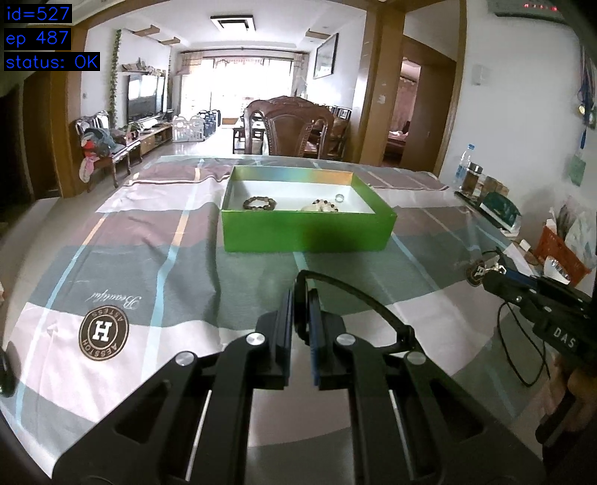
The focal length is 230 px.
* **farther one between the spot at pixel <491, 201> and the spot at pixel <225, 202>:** The spot at pixel <491, 201>.
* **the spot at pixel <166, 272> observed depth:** 0.280 m.
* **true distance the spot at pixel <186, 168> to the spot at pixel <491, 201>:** 0.997 m.
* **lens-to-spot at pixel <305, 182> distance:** 0.503 m.
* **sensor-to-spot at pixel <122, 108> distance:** 2.556 m.
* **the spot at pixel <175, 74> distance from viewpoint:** 4.032 m.
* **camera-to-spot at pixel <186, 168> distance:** 0.611 m.
